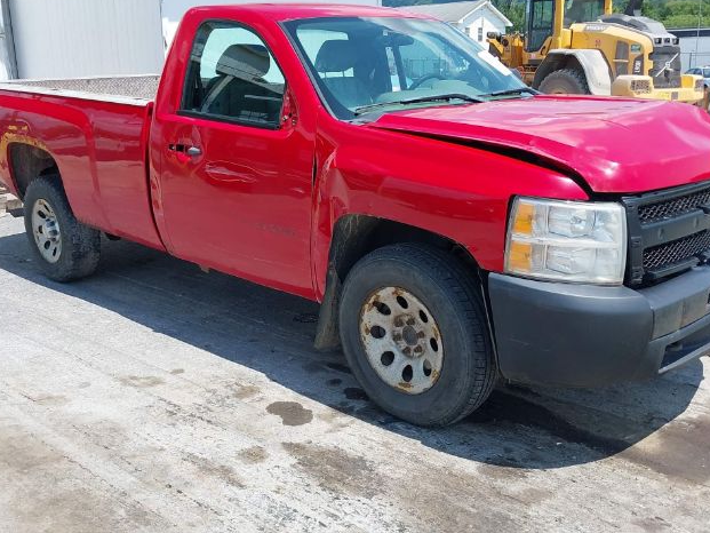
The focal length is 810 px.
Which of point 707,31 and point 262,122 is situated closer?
point 262,122

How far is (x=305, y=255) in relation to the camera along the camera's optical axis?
4.24 meters

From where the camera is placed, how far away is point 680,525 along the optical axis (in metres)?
3.14

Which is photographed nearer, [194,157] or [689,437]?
[689,437]

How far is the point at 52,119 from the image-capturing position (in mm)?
5914

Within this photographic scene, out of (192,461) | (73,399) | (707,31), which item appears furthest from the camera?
(707,31)

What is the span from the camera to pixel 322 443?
3.81 meters

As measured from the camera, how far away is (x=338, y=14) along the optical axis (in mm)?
4724

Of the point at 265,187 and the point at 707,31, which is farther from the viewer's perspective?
the point at 707,31

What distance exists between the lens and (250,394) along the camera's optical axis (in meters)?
4.36

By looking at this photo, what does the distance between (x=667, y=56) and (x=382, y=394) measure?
15.7 m

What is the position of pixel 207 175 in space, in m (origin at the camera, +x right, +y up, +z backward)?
(-0.84, 0.52, -4.64)

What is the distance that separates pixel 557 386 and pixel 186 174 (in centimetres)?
249

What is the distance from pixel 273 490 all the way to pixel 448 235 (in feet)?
4.30

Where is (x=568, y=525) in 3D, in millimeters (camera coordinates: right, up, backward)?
(830, -1005, -3157)

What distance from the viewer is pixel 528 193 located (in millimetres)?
3264

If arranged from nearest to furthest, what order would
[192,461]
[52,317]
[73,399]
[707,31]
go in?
1. [192,461]
2. [73,399]
3. [52,317]
4. [707,31]

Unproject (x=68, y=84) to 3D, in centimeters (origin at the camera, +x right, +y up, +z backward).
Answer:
(-266, 169, -754)

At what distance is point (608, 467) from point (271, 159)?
2.24 metres

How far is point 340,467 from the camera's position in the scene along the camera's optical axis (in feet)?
11.8

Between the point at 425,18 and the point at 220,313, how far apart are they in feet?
7.93

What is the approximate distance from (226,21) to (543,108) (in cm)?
191

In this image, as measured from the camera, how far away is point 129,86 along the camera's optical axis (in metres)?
7.74
